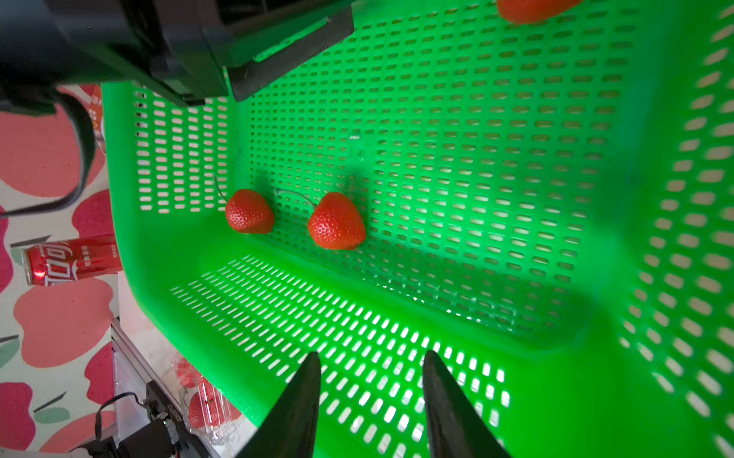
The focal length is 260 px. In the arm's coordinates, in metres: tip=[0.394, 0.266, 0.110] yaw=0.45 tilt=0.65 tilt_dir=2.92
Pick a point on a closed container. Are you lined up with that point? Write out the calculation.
Closed container: pixel (206, 404)
Where the gripper would land if lowered straight down: (437, 295)
Offset right in the image ≈ -0.272 m
Offset up in the image ≈ -0.170 m
Image right, in the arm's axes = (cos(yaw), sin(yaw)) = (cos(0.45), sin(0.45)) = (0.900, 0.435)
Image up, in the arm's axes = (-sin(yaw), cos(yaw)) = (-0.435, 0.900)
Move = offset right · image right + offset up · image up = -0.272 · (0.900, 0.435) + (-0.170) · (-0.435, 0.900) = (-0.171, -0.271) m
Target = tip + move = (0.394, 0.266) + (-0.171, -0.271) = (0.223, -0.005) m
Length of the move = √((-0.171)² + (-0.271)²) = 0.320 m
Lined up (within 0.02 m)? 0.320 ≥ 0.02, so no
